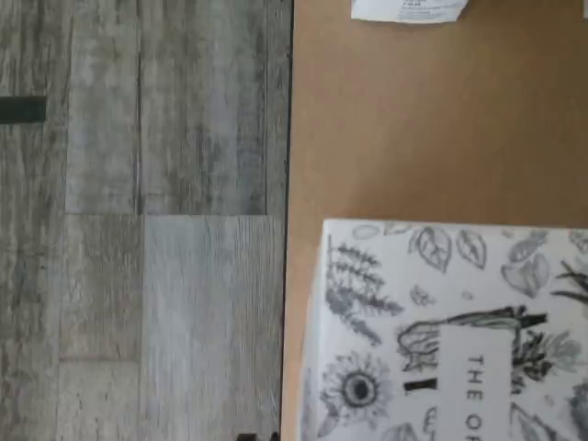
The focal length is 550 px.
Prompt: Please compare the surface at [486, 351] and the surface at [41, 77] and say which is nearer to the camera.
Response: the surface at [486, 351]

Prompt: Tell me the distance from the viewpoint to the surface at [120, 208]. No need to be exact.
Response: around 37 cm

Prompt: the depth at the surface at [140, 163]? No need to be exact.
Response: around 38 cm

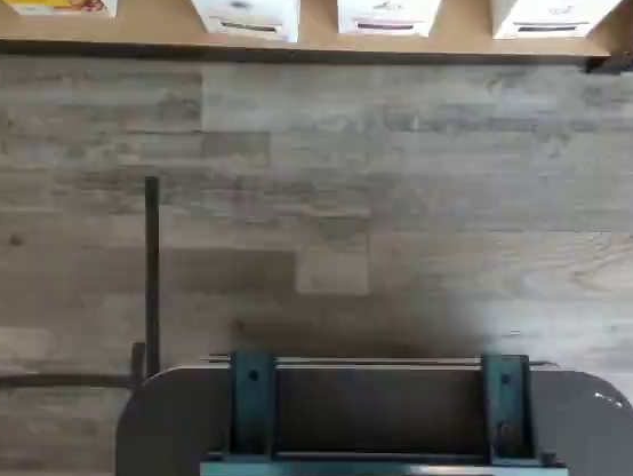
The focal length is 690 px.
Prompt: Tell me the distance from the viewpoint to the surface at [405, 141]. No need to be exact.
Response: around 100 cm

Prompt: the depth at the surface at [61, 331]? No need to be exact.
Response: around 99 cm

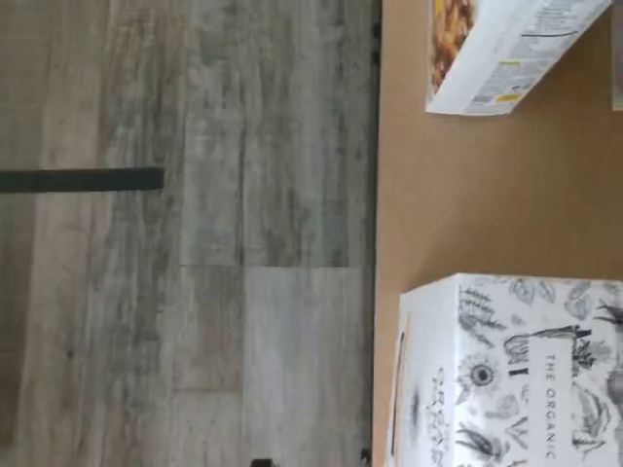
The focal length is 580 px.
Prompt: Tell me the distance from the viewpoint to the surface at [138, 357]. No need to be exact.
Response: around 46 cm

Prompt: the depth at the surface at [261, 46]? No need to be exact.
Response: around 49 cm

